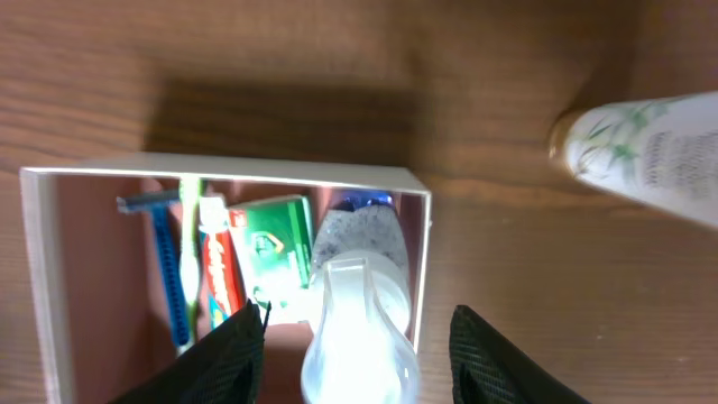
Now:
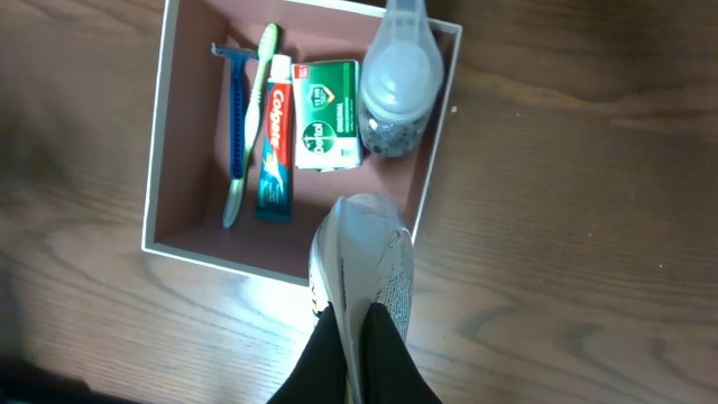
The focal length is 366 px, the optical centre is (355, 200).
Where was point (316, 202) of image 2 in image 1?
[285, 347]
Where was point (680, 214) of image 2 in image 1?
[698, 304]
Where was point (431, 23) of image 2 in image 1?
[390, 191]
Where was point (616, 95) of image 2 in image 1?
hidden
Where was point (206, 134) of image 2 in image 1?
[136, 298]
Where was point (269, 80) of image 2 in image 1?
[201, 228]
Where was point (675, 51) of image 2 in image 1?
hidden
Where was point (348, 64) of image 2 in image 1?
[294, 204]
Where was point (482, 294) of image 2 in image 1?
out of view
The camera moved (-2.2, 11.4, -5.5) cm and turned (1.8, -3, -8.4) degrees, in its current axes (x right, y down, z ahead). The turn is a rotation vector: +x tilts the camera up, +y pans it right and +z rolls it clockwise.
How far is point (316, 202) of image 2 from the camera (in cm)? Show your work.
Same point in image 1: (285, 347)
Lens distortion: small
Without the rotation = (285, 347) rotated by (-1.8, 3, 8.4) degrees = (282, 348)
Parallax in y = 348 − 202 = 146 px
Pixels from centre = 348 − 200 = 148 px
Depth = (focal length × move down − pixels from centre × move ahead) / parallax = (366 × 11.4 − 148 × (-5.5)) / 146 = (4172.4 − (-814)) / 146 = 4986.4 / 146 = 34.2 cm
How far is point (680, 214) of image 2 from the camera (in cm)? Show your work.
Same point in image 1: (698, 304)
Lens distortion: small
Without the rotation = (698, 304) rotated by (-1.8, 3, 8.4) degrees = (719, 376)
Parallax in y = 376 − 214 = 162 px
Pixels from centre = 376 − 200 = 176 px
Depth = (focal length × move down − pixels from centre × move ahead) / parallax = (366 × 11.4 − 176 × (-5.5)) / 162 = (4172.4 − (-968)) / 162 = 5140.4 / 162 = 31.7 cm
